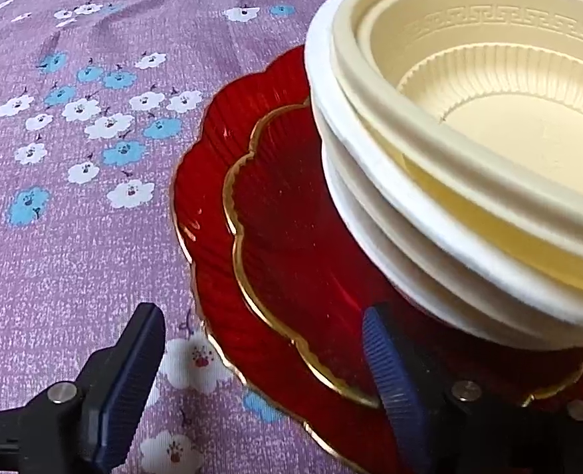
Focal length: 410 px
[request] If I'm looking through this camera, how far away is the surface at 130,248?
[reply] approx. 16.1 centimeters
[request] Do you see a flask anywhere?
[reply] no
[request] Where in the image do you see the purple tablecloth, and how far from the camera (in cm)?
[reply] 0,153, 18.6 centimeters
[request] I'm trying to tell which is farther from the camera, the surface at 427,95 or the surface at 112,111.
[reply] the surface at 112,111
